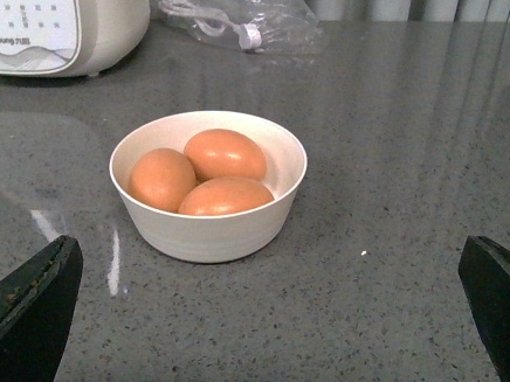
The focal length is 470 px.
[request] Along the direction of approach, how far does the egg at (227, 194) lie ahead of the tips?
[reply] roughly 12.9 cm
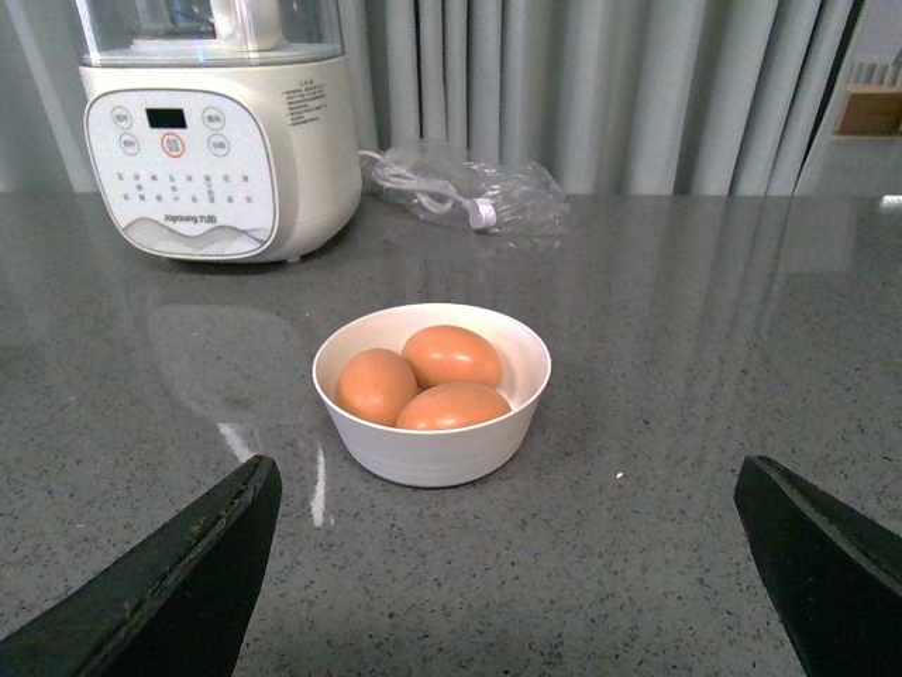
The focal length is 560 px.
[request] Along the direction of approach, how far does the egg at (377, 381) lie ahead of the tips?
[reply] roughly 15.0 cm
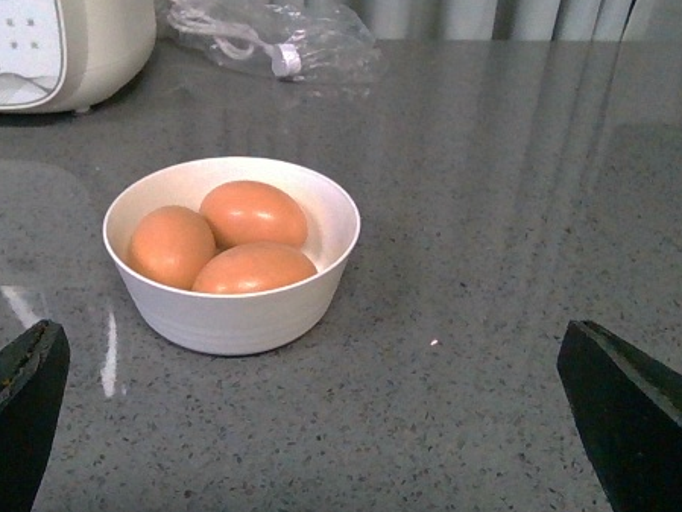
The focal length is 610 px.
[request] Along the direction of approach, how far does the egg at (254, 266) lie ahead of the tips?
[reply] roughly 12.8 cm
